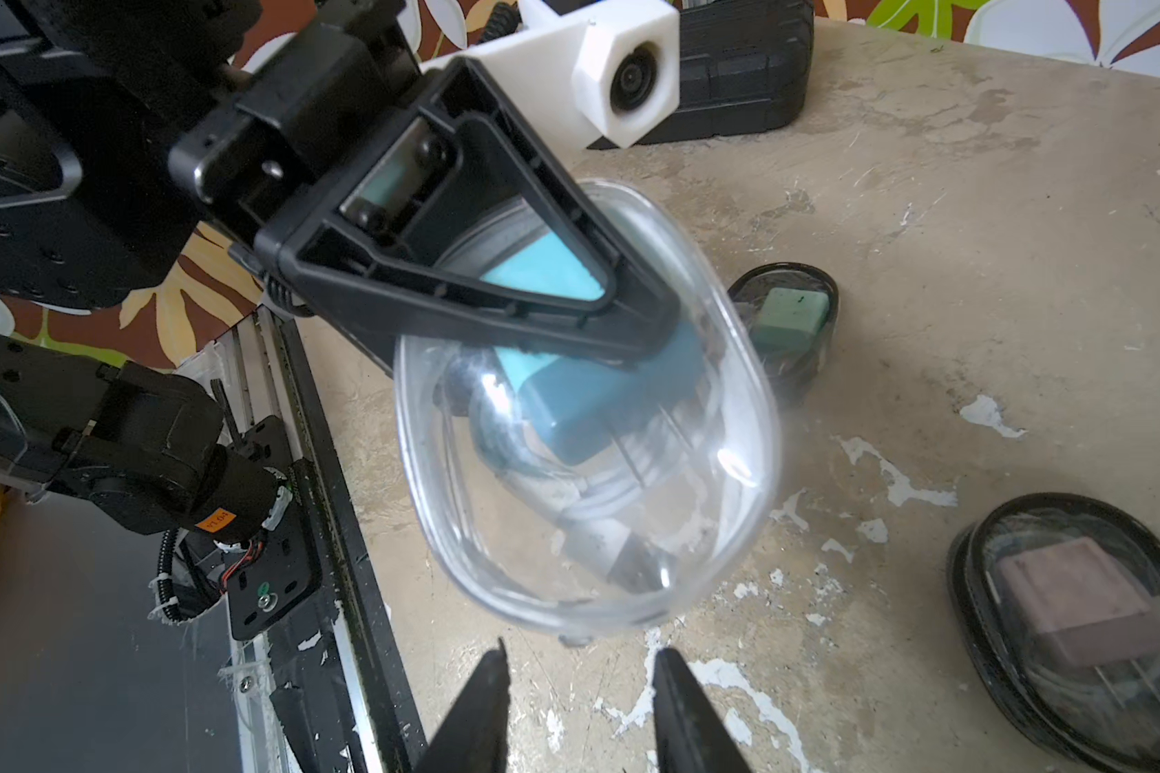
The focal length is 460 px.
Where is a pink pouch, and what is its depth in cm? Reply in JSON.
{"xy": [1092, 636], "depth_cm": 19.5}
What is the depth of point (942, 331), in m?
0.312
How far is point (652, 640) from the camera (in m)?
0.271
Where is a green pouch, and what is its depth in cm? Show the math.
Position in the image: (785, 323)
Opposite edges: (785, 352), (792, 288)
Size in the image = sqrt((792 - 785)^2 + (352 - 288)^2) = 64 px
True size ≈ 4.5 cm
Depth = focal length * true size / size in the image = 460 * 4.5 / 64 = 32.3 cm
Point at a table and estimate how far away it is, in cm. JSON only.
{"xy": [991, 216], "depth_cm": 34.5}
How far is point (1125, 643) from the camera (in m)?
0.191
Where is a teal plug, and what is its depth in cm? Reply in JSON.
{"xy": [597, 407], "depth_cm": 9.8}
